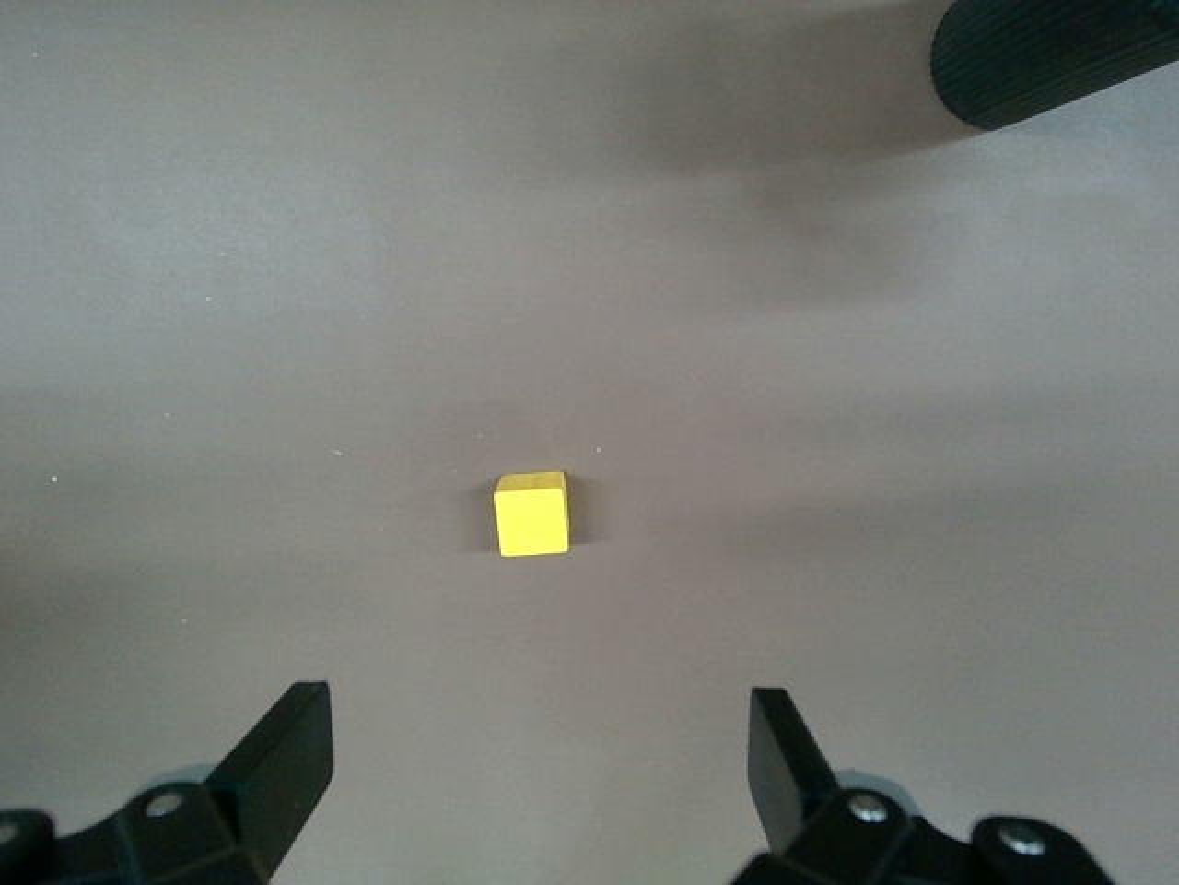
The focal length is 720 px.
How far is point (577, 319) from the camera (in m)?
0.531
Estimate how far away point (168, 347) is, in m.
0.529
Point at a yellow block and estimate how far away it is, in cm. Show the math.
Position in the image: (529, 498)
Edge pixels: (529, 475), (534, 554)
Span in pixels = √((534 - 529)² + (554 - 475)²) = 79 px
True span ≈ 5.8 cm
Depth = focal length × true span / span in pixels = 720 × 5.8 / 79 = 52.9 cm
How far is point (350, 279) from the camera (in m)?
0.522
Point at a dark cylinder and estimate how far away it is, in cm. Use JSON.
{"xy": [1014, 59], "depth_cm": 40.2}
